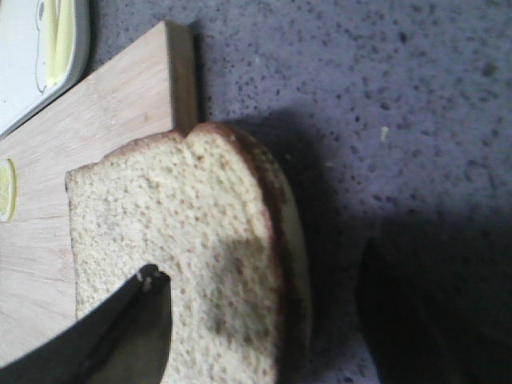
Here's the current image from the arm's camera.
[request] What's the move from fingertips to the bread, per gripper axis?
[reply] left by 0.024 metres, up by 0.012 metres and forward by 0.036 metres
